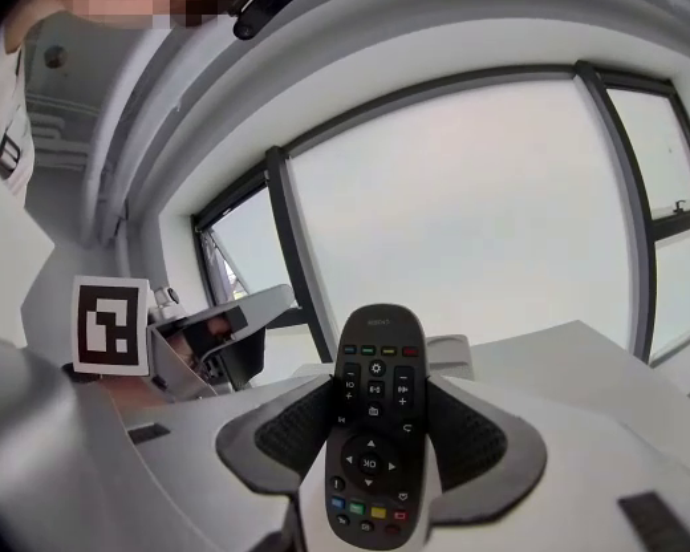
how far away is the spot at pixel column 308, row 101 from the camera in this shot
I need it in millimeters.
690 millimeters

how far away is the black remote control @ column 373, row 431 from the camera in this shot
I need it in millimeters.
91 millimeters

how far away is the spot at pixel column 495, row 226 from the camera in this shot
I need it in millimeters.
663 millimeters

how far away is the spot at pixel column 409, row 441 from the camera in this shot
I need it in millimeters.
83 millimeters

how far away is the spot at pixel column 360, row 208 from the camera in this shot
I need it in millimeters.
905 millimeters

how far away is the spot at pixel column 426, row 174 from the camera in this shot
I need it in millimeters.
755 millimeters

